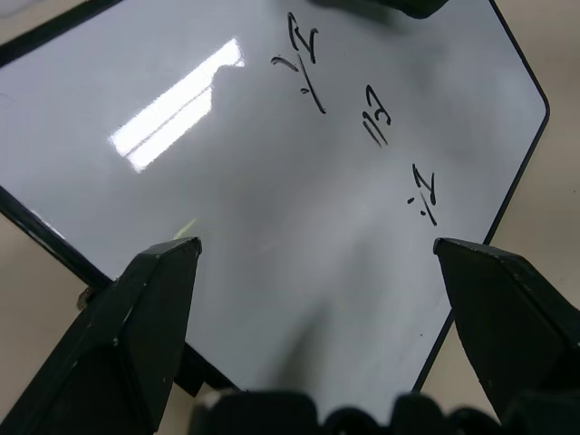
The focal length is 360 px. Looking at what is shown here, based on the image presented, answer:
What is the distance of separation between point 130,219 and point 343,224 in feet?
0.250

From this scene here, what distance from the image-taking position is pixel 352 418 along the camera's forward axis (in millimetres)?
61

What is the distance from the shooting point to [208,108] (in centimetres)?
11.7

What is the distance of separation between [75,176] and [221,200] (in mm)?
41

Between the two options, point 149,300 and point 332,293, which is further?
point 332,293

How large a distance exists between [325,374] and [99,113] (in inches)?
4.32

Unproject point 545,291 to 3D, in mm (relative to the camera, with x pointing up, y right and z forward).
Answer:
(-14, 49, 68)

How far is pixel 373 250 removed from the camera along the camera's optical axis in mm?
144

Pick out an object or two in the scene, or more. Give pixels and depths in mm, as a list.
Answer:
- drawings [379,115]: 156 mm

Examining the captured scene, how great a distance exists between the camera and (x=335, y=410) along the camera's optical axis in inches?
2.42

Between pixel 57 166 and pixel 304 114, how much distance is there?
84 mm

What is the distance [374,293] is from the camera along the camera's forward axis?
0.141m

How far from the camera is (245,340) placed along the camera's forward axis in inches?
4.32

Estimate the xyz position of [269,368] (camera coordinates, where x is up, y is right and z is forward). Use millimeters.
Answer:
(-47, -6, 113)

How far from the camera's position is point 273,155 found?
0.127 metres

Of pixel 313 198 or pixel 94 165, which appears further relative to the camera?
pixel 313 198

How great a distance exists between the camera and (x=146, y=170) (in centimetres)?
10.3

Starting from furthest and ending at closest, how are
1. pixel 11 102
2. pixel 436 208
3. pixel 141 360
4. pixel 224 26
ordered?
1. pixel 436 208
2. pixel 224 26
3. pixel 11 102
4. pixel 141 360
